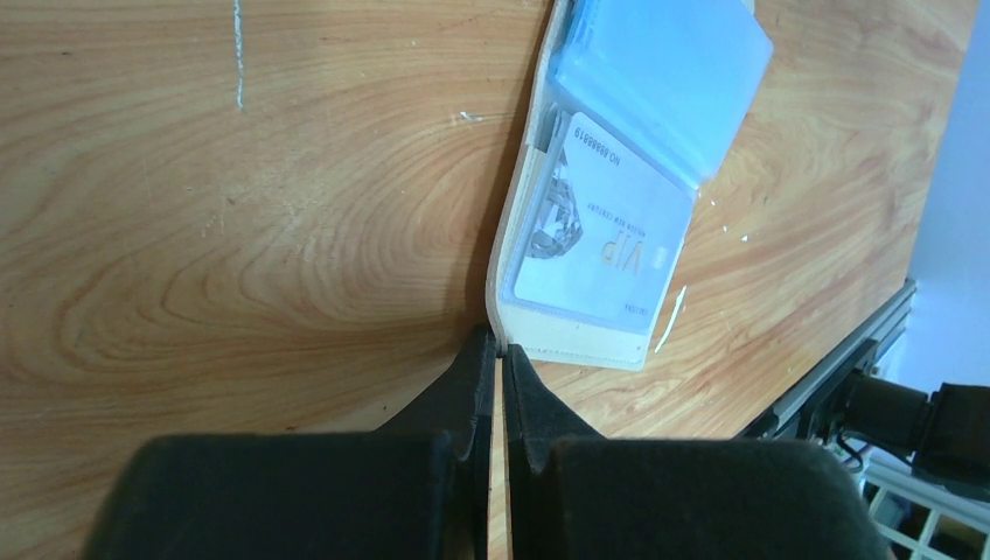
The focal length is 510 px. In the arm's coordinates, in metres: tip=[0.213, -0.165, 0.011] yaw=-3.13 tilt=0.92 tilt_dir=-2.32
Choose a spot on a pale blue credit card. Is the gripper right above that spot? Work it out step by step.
Pale blue credit card: at (609, 216)
Where the gripper would land: (487, 341)
Error right in the image ≈ 0.046 m
Error up in the image ≈ 0.035 m
Image right, in the arm's axes = (cos(yaw), sin(yaw)) = (cos(-3.13), sin(-3.13)) = (-1.000, -0.012)
Image up, in the arm's axes = (-sin(yaw), cos(yaw)) = (0.012, -1.000)
Move = error right · image right + error up · image up = 0.046 · (-1.000, -0.012) + 0.035 · (0.012, -1.000) = (-0.046, -0.036) m
Target = tip + move = (0.213, -0.165) + (-0.046, -0.036) = (0.167, -0.201) m
Length of the move = √((-0.046)² + (-0.036)²) = 0.058 m
Lined up (within 0.02 m)? 0.058 ≥ 0.02, so no
